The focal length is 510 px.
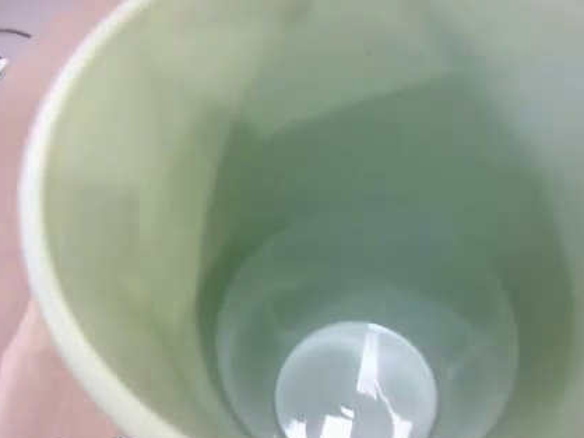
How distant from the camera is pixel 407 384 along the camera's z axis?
159mm

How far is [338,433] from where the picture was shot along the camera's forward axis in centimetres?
15.7

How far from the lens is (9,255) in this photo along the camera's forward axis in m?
0.234

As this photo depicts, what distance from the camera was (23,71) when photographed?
318 millimetres
